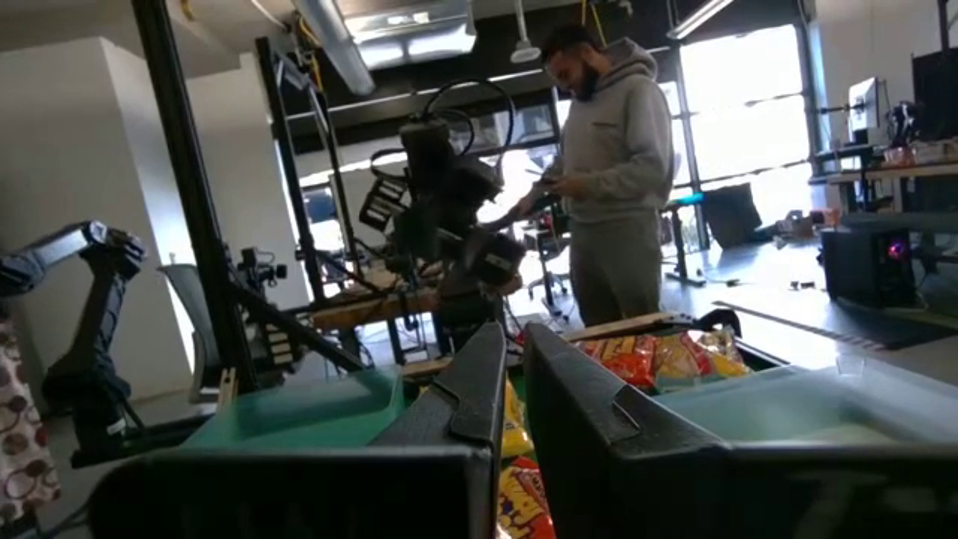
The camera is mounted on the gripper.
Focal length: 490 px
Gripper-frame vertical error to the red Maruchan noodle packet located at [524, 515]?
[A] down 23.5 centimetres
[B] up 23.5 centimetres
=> [A] down 23.5 centimetres
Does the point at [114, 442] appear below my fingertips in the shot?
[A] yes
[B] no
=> [A] yes
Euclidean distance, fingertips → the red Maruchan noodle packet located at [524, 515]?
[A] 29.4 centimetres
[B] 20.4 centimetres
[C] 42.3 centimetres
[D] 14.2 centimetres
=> [A] 29.4 centimetres
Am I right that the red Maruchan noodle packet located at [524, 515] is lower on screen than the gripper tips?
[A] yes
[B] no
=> [A] yes
